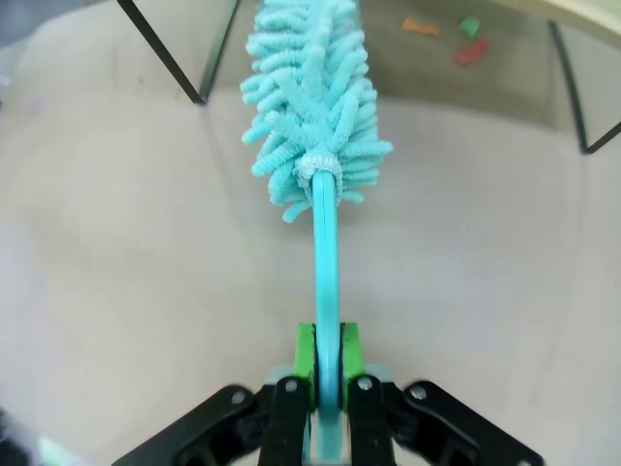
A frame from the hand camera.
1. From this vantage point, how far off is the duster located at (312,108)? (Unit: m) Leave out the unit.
0.138
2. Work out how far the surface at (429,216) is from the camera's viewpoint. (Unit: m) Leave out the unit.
0.283
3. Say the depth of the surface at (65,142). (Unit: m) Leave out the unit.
0.340
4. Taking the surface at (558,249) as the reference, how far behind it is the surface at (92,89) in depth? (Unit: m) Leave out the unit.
0.084
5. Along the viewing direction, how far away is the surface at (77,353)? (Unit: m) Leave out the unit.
0.296
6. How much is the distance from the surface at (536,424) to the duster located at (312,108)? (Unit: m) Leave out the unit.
0.322
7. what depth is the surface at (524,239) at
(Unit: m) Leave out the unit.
0.270
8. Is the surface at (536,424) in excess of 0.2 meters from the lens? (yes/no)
yes
